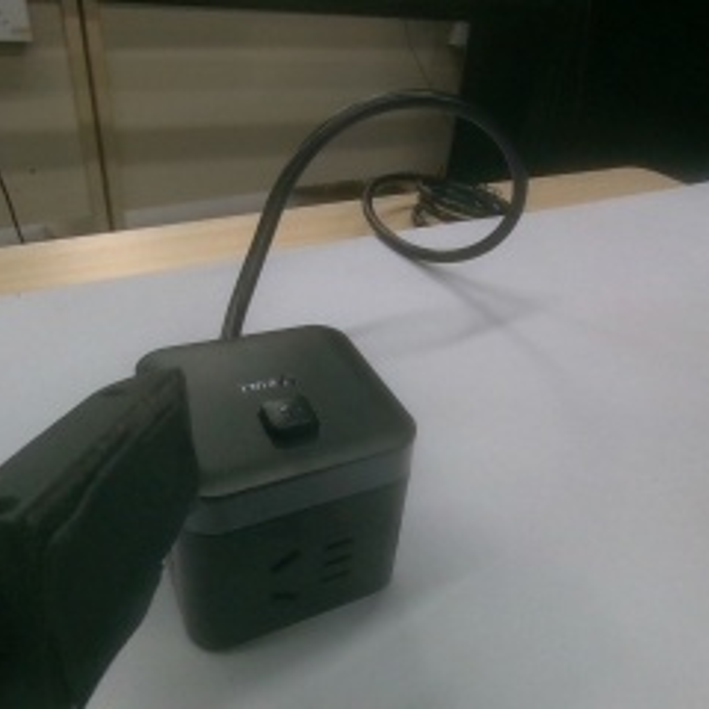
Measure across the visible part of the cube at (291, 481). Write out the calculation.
Real span ≈ 7.9 cm
Endpoints: (264, 332), (315, 614)
Apparent span = √((315 - 264)² + (614 - 332)²) = 287 px
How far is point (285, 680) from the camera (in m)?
0.160
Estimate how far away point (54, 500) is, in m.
0.061
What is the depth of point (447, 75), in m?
1.667
